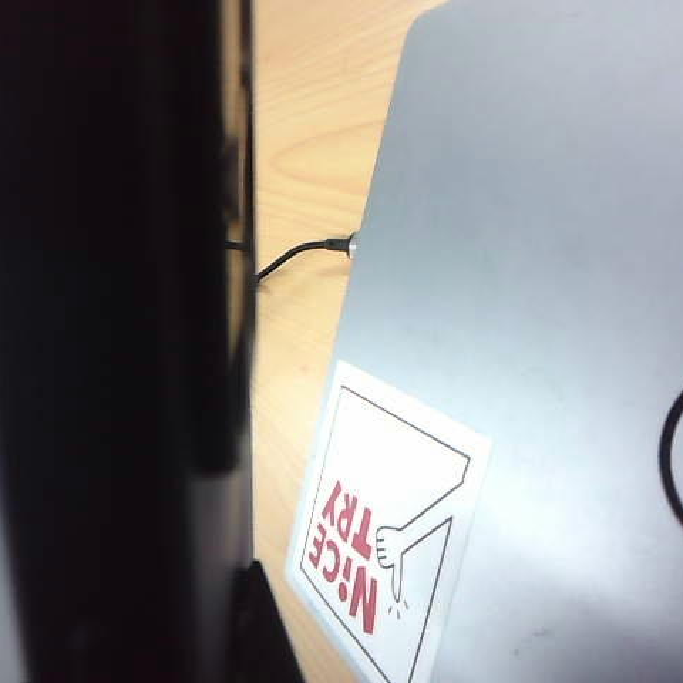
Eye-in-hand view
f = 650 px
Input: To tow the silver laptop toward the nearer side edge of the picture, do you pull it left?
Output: no
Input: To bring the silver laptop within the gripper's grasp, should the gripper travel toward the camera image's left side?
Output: no
